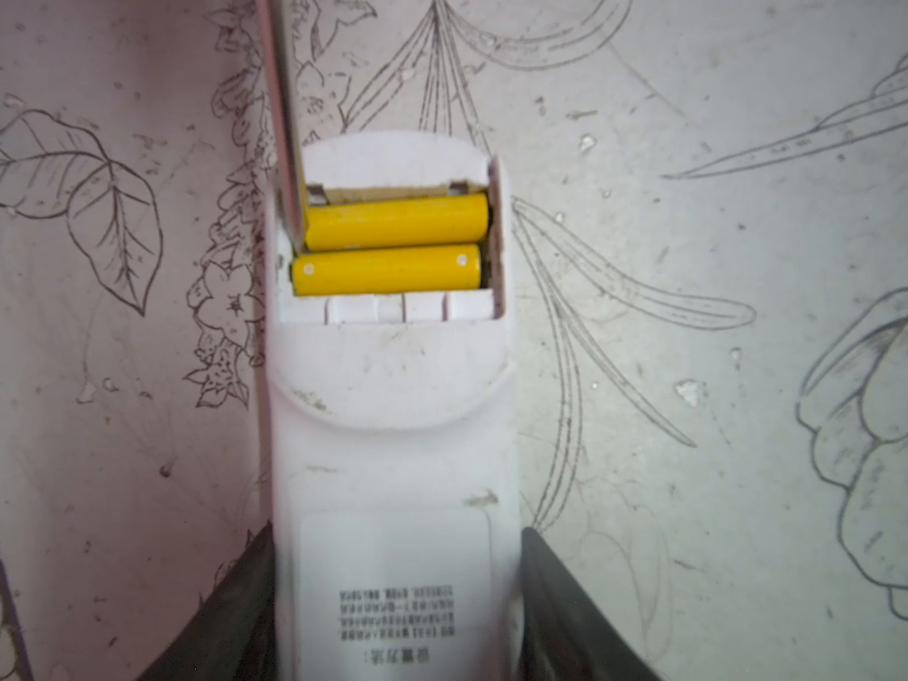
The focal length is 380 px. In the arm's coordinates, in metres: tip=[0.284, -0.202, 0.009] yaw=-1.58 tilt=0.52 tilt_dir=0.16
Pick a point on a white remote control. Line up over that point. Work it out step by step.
White remote control: at (393, 449)
Spot straight below the gripper: (395, 554)
Offset right in the image ≈ 0.001 m
Offset up in the image ≈ 0.027 m
Image right, in the arm's axes = (cos(yaw), sin(yaw)) = (cos(-1.58), sin(-1.58)) = (-0.009, -1.000)
Image up, in the arm's axes = (-sin(yaw), cos(yaw)) = (1.000, -0.009)
Move = offset right * image right + offset up * image up = 0.001 * (-0.009, -1.000) + 0.027 * (1.000, -0.009) = (0.027, -0.001) m
Goal = tip + move = (0.284, -0.202) + (0.027, -0.001) = (0.311, -0.203) m
Distance to move = sqrt(0.027^2 + (-0.001)^2) = 0.027 m
Lined up to begin with (within 0.02 m)? 0.027 >= 0.02, so no
